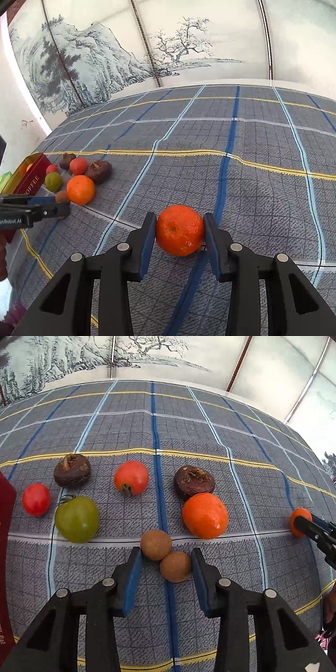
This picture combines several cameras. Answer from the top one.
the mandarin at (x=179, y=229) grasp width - 3.3 cm
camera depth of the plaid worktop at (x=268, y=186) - 14.1 cm
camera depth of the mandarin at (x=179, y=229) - 9.7 cm
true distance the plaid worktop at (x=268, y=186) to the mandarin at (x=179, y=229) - 10.2 cm
